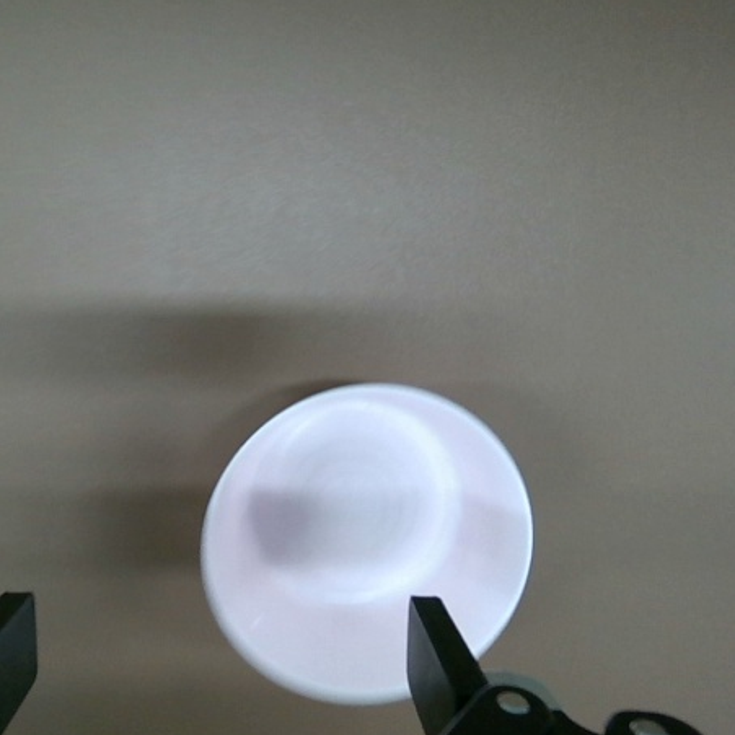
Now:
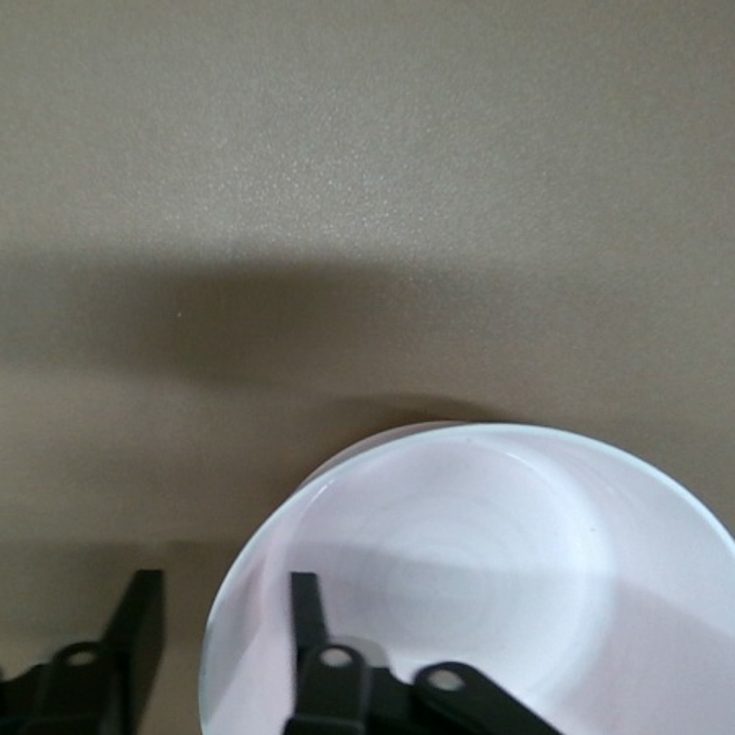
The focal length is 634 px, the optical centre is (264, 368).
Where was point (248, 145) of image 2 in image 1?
[191, 226]
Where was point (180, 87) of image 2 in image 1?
[141, 191]
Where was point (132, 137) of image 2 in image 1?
[111, 227]
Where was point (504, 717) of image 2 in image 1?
on the gripper
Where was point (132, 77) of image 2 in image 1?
[107, 187]
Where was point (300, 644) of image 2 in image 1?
on the gripper
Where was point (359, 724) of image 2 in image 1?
on the gripper
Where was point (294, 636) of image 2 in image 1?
on the gripper
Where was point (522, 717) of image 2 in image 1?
on the gripper
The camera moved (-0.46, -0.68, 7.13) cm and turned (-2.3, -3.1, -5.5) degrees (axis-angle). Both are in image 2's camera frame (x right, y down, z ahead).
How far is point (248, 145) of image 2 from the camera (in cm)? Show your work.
Match in image 1: (191, 226)
Lens distortion: small
With the camera's turn undone = (191, 226) rotated by (2.3, 3.1, 5.5) degrees = (240, 195)
Disparity in y = 195 - 145 = 50 px
Pixels from centre = 195 - 368 = -173 px
Depth = (focal length * move down - pixels from centre * move ahead) / disparity = (634 * (-0.68) - (-173) * 7.13) / 50 = (-431.12 - (-1233.49)) / 50 = 802.37 / 50 = 16.0 cm
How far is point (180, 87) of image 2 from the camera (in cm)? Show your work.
Match in image 1: (141, 191)
Lens distortion: small
With the camera's turn undone = (141, 191) rotated by (2.3, 3.1, 5.5) degrees = (194, 155)
Disparity in y = 155 - 87 = 68 px
Pixels from centre = 155 - 368 = -213 px
Depth = (focal length * move down - pixels from centre * move ahead) / disparity = (634 * (-0.68) - (-213) * 7.13) / 68 = (-431.12 - (-1518.69)) / 68 = 1087.57 / 68 = 16.0 cm
